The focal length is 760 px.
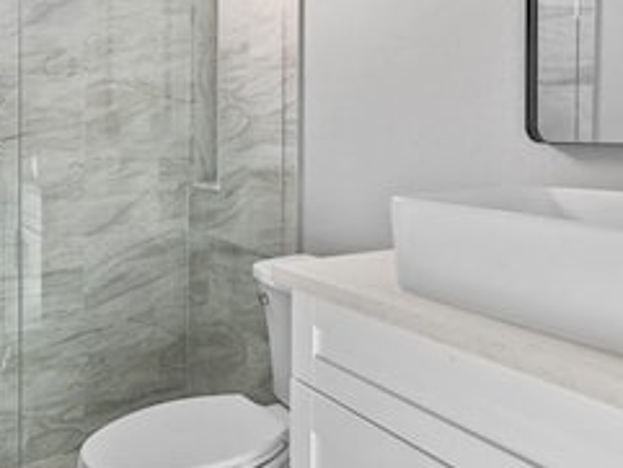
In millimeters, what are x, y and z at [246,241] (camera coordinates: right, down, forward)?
(-199, 14, 2280)

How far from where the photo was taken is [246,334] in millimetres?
2290

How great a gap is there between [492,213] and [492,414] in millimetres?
222

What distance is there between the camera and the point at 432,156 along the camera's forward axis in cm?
168

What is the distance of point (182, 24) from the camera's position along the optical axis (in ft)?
7.59

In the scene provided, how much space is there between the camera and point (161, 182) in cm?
233

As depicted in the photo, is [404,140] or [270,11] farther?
[270,11]

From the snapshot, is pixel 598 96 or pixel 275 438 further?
pixel 275 438

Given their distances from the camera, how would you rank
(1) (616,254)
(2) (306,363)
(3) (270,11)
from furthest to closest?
(3) (270,11) > (2) (306,363) > (1) (616,254)

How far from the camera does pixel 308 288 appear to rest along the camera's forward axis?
1.15 metres

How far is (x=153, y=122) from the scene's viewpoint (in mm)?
2290

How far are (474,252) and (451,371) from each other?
0.47 feet

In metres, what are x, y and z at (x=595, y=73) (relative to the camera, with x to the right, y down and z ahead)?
(0.48, -0.28, 1.32)

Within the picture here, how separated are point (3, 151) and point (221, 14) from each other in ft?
2.60

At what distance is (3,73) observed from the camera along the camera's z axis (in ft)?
6.53

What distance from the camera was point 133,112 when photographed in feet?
7.40

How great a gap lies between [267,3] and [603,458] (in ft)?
5.61

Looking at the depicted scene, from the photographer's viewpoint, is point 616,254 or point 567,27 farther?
point 567,27

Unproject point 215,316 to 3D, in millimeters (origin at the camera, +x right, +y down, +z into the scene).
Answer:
(-304, 245, 2399)

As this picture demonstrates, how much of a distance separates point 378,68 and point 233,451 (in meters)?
0.92

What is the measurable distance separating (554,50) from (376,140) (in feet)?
1.79

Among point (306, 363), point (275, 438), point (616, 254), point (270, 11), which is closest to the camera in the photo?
point (616, 254)

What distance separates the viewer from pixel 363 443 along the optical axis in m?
1.11
